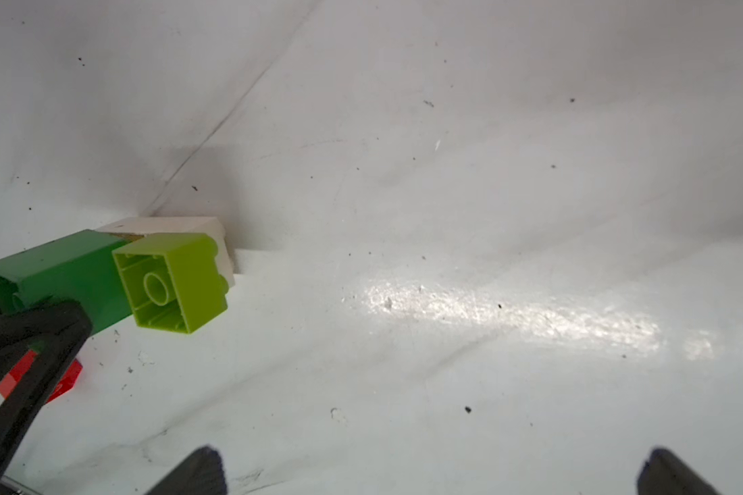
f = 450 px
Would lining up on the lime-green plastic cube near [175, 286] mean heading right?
no
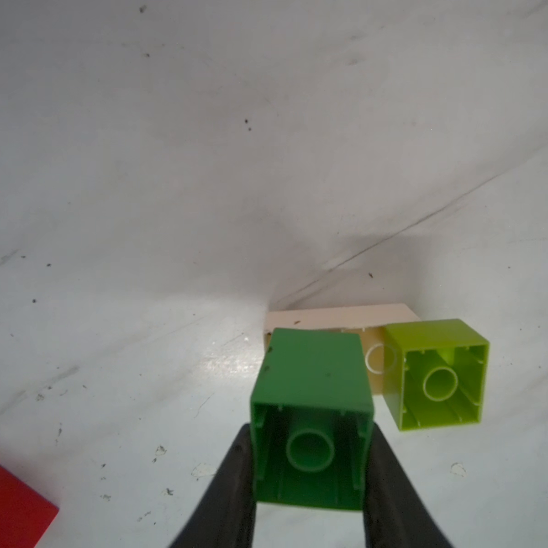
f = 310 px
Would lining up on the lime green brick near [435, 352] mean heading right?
yes
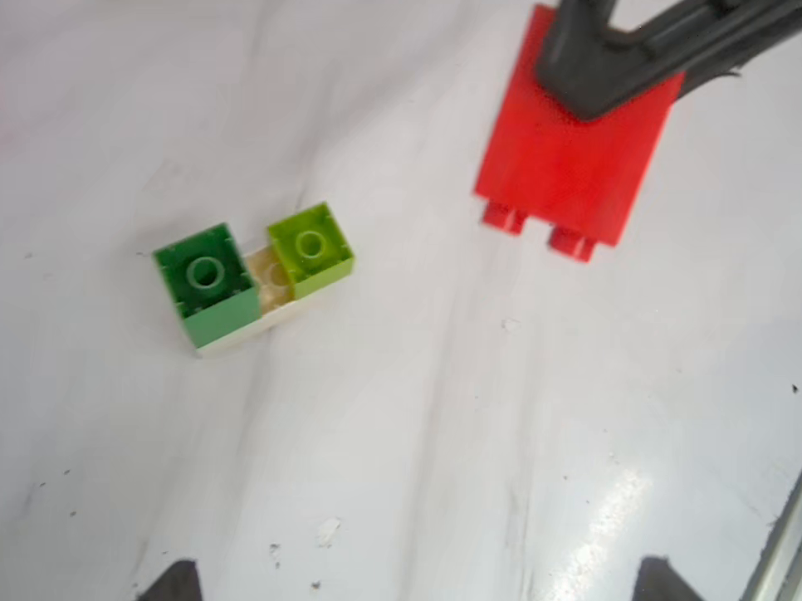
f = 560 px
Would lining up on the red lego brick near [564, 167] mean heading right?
yes
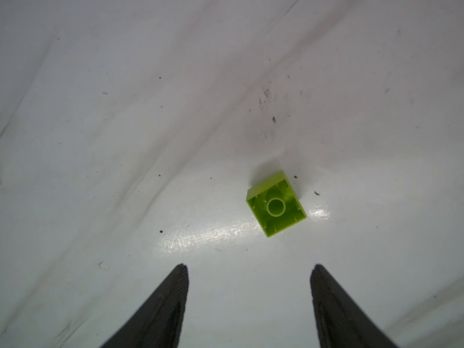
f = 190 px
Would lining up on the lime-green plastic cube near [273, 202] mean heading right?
yes
